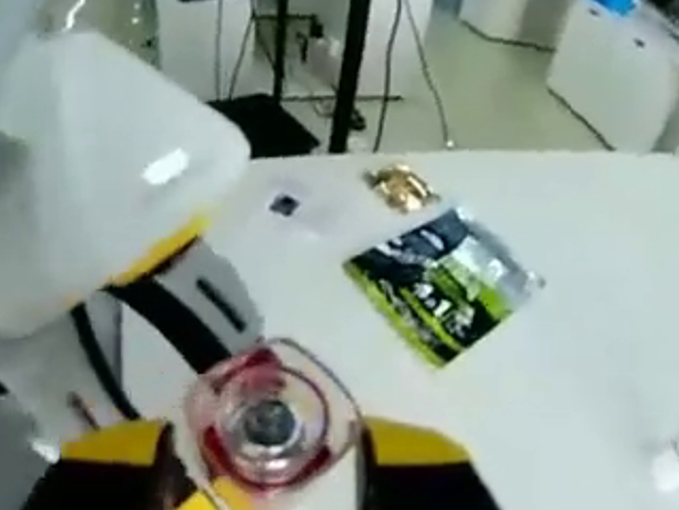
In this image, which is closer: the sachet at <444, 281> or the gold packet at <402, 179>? The sachet
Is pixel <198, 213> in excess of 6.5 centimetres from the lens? Yes
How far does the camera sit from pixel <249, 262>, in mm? Roughly 342 millimetres
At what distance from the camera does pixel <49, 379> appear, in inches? Roughly 4.1 inches
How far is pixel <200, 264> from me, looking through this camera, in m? Roughly 0.153 metres
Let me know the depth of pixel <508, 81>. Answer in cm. Roughly 272.7 centimetres
